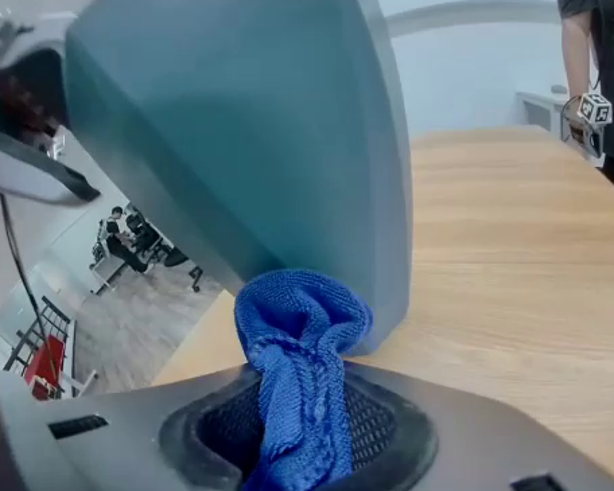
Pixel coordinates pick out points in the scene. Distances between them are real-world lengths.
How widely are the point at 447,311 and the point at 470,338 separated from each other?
0.136 ft

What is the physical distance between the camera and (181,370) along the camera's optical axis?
0.917 ft

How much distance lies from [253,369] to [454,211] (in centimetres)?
37.6

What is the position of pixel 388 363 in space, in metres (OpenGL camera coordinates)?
(0.095, -0.136, -0.206)

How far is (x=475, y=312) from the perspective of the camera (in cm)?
19.7

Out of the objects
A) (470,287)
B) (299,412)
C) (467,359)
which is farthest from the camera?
(470,287)

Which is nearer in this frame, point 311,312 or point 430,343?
point 311,312

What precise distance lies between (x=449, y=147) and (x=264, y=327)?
0.708m

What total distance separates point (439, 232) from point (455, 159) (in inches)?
12.39

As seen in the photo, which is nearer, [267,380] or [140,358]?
[267,380]

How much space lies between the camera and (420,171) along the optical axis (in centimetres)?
46.6

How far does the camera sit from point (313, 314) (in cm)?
9.6

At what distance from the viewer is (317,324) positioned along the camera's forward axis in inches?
3.71

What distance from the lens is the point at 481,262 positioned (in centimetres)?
22.3

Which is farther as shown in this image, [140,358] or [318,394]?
[140,358]

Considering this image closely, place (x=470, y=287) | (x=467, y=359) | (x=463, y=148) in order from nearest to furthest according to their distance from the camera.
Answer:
(x=467, y=359)
(x=470, y=287)
(x=463, y=148)

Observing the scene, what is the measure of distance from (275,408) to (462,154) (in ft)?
2.197

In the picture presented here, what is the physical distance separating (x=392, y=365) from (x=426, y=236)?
19.8 centimetres

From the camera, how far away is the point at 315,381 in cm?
7.7

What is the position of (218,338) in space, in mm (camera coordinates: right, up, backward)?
(-153, -160, -315)

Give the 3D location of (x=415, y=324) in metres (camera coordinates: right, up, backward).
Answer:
(0.132, -0.095, -0.221)

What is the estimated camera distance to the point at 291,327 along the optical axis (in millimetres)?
98

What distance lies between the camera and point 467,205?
30.8cm
